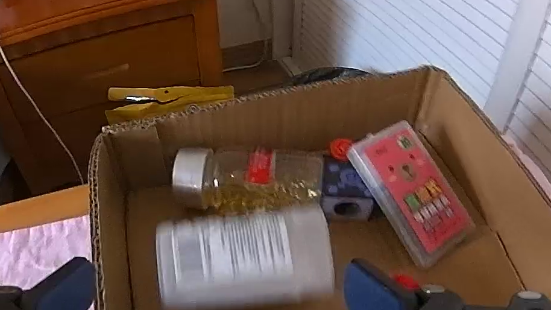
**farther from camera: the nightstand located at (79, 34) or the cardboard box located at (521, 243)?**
the nightstand

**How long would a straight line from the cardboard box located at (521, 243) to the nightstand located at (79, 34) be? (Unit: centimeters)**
70.6 centimeters

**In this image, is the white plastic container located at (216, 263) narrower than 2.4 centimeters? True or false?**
false

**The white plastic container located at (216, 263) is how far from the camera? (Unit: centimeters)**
21.5 centimeters

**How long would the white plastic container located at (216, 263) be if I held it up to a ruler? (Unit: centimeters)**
8.6 centimeters

